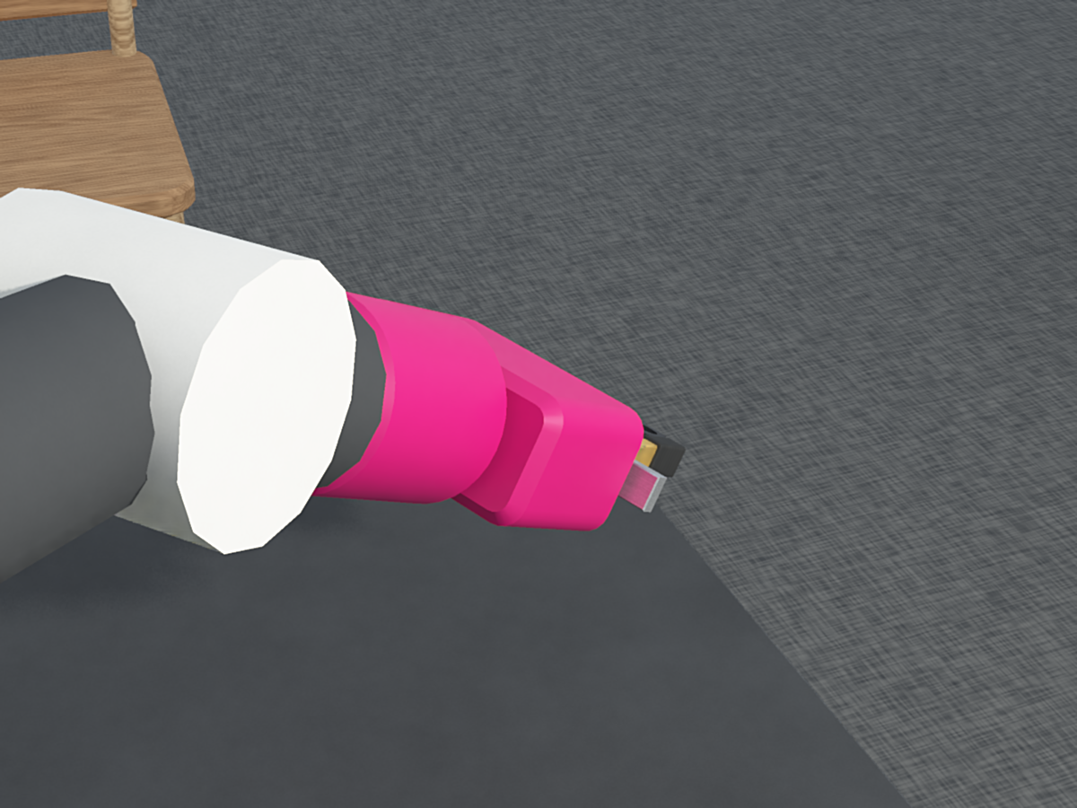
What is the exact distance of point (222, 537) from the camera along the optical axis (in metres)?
0.50

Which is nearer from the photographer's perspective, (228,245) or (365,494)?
(228,245)

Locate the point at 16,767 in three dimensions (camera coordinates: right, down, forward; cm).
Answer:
(-20.2, 14.1, 76.2)

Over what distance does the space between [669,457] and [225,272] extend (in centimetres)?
28.9

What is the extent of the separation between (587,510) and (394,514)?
27.1 centimetres

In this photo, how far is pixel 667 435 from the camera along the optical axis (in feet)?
8.08

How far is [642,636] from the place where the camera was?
2.739 ft

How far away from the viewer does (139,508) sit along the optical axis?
491 mm

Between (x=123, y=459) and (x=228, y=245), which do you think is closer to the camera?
(x=123, y=459)

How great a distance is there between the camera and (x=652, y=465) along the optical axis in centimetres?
73.2

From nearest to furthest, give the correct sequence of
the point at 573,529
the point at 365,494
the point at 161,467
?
the point at 161,467
the point at 365,494
the point at 573,529

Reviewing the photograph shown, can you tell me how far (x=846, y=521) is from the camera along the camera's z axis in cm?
230.6

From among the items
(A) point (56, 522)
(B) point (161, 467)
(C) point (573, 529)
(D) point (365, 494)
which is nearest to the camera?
(A) point (56, 522)

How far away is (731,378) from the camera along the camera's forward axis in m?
2.58

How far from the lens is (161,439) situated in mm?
473

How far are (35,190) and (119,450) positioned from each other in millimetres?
102

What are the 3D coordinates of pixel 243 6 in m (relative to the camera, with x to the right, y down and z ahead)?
(-0.563, -0.759, 3.757)

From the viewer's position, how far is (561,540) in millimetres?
895

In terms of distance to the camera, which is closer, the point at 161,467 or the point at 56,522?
the point at 56,522

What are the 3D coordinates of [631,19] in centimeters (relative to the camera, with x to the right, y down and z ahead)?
(17.6, -72.7, 371.8)

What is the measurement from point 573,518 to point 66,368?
0.24m

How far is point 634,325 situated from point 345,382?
2179 millimetres

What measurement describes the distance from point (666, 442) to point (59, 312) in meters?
0.32
